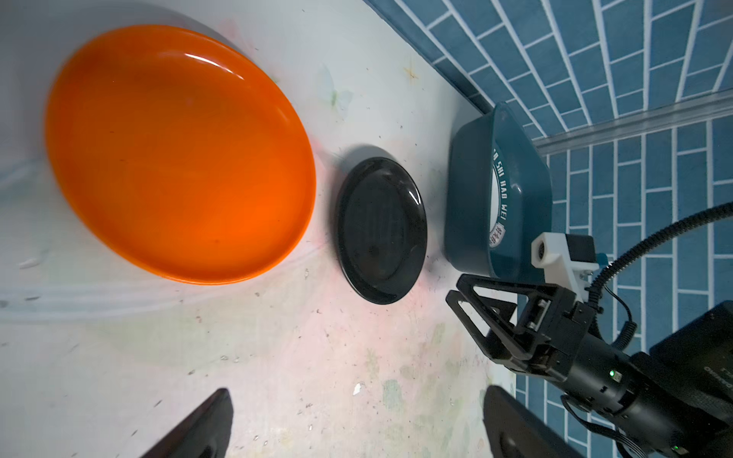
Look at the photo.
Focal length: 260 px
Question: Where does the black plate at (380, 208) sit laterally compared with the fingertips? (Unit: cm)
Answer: 2.5 centimeters right

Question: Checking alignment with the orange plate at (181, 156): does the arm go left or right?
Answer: Left

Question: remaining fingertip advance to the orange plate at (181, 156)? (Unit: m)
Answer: 0.115 meters

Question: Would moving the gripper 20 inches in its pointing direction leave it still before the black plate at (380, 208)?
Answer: No

